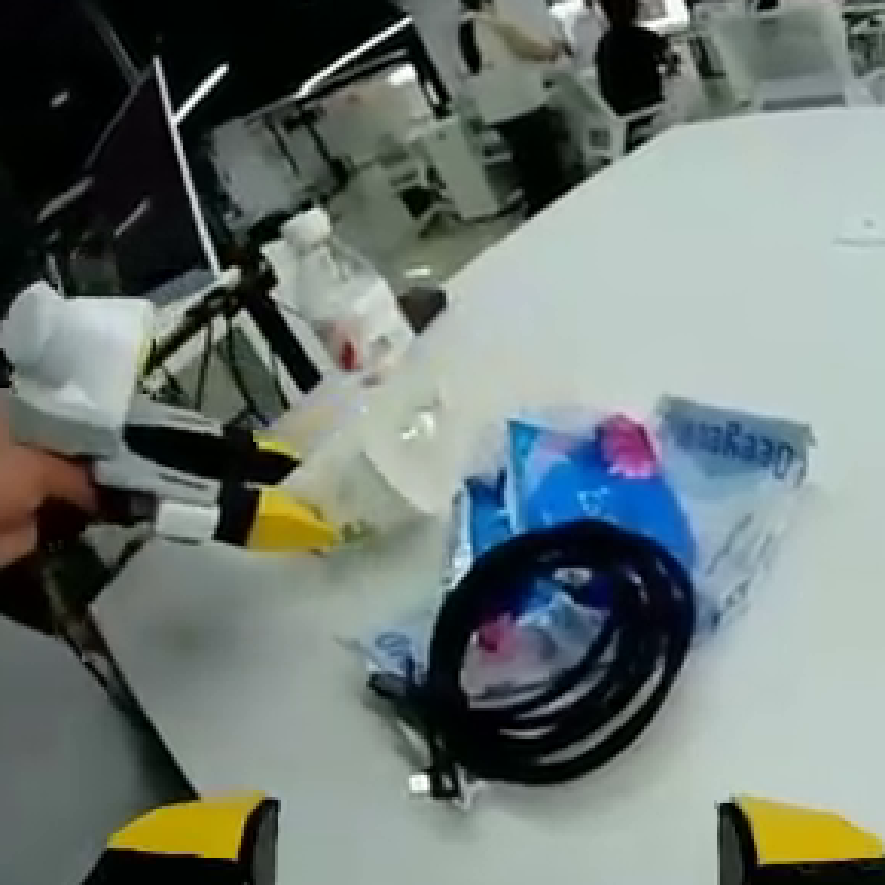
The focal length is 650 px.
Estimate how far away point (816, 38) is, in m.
1.720
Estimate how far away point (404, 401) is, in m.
0.453
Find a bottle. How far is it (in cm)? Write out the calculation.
Position in the image: (343, 297)
Edges: (306, 319), (375, 268)
Size in pixels = √((375 − 306)² + (319 − 268)²) = 86 px
True size ≈ 5.7 cm
Distance from the camera = focal length × true size ÷ size in pixels = 650 × 5.7 ÷ 86 = 43.1 cm
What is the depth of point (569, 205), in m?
0.807
